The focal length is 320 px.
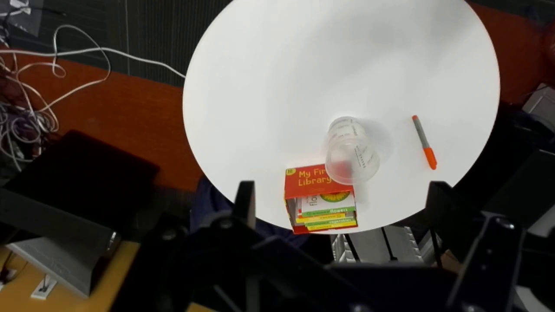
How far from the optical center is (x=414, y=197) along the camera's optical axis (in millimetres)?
728

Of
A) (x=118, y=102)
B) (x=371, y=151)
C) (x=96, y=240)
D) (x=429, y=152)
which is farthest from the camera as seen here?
(x=118, y=102)

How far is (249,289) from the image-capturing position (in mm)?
97

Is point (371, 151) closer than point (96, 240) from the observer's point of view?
Yes

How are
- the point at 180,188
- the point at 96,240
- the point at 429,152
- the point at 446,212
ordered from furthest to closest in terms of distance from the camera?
the point at 180,188 → the point at 96,240 → the point at 429,152 → the point at 446,212

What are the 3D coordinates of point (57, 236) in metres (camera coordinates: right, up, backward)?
(-0.896, -0.326, -1.288)

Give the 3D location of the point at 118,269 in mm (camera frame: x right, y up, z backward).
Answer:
(-834, -585, -1648)

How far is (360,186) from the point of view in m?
0.718

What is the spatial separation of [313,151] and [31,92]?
4.835 feet

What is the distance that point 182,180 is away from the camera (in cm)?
167.3

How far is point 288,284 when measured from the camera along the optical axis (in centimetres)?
8.0

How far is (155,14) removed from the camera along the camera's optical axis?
1237 mm

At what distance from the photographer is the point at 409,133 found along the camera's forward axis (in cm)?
63.3

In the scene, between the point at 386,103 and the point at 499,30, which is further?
the point at 499,30

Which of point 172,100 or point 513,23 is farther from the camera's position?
point 172,100

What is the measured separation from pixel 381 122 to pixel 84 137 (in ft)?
4.695

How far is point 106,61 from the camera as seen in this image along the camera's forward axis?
1.365 metres

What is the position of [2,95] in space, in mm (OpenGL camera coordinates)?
(-1301, 284, -1496)

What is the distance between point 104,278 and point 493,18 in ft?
6.694

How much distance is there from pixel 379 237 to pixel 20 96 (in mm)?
1840

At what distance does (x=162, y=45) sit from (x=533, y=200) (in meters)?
1.489

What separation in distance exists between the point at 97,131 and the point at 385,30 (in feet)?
4.811

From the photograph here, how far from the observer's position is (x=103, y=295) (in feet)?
5.083
